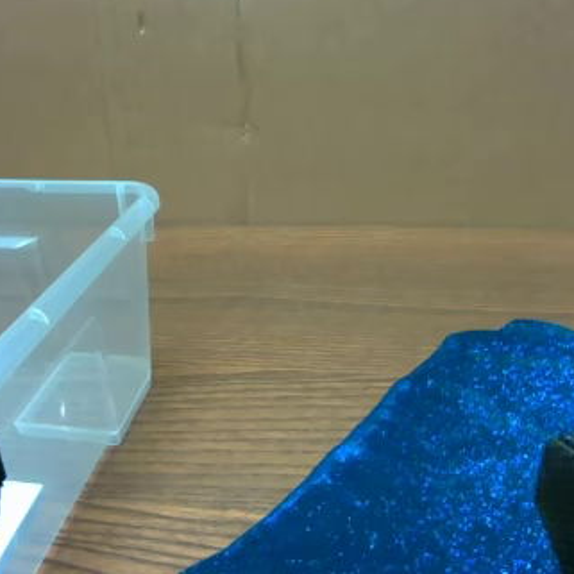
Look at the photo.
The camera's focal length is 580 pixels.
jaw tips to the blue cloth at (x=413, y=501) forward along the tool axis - 12.5 centimetres
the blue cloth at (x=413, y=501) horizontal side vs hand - Right
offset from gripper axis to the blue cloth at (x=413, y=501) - Right by 6.7 centimetres, down by 14.7 centimetres
